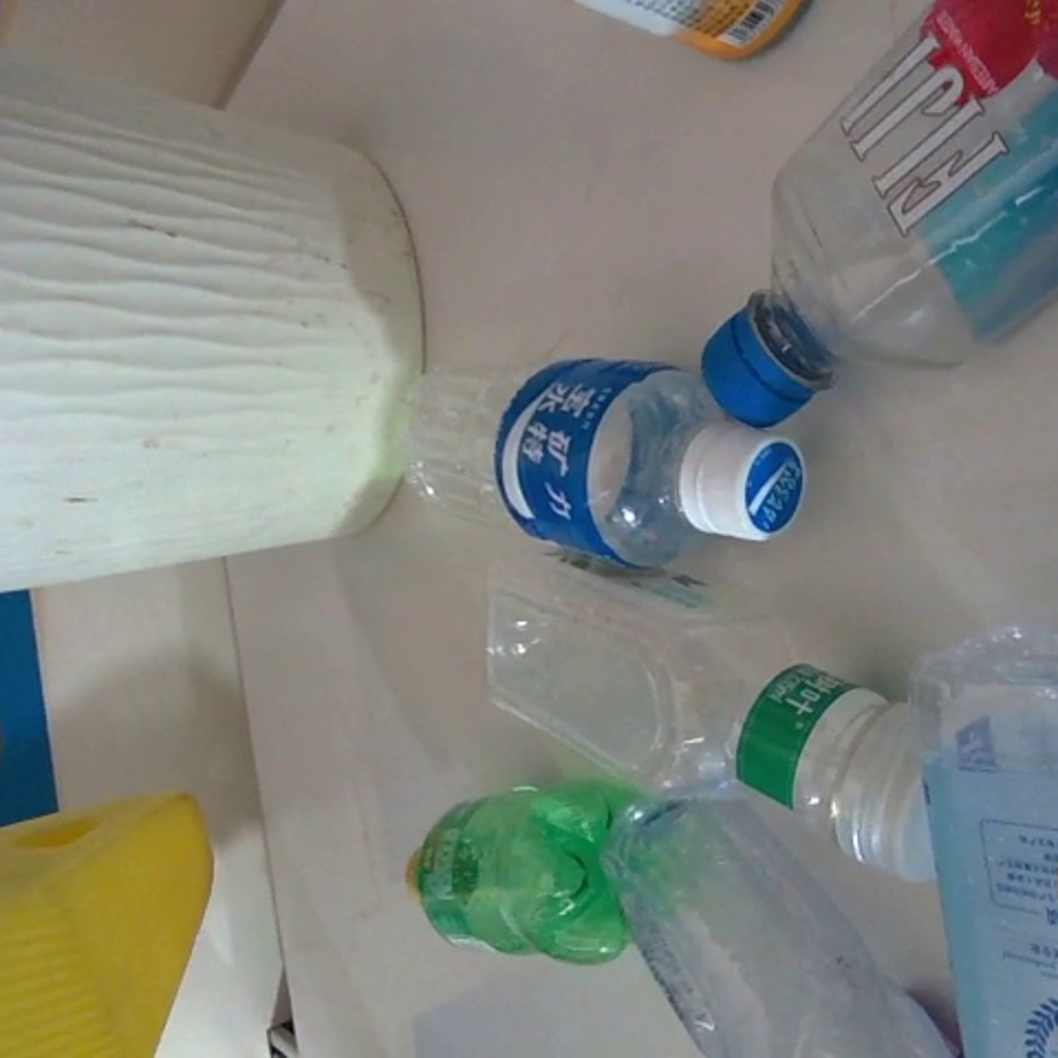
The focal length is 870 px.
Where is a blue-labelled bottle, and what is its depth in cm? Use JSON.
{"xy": [1021, 133], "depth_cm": 15.7}
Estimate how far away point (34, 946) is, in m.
0.068
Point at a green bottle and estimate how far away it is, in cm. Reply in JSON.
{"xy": [508, 876], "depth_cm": 30.5}
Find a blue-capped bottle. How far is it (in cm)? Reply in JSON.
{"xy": [616, 461], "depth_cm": 24.6}
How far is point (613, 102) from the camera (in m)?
0.311
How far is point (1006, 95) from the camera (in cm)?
15.8
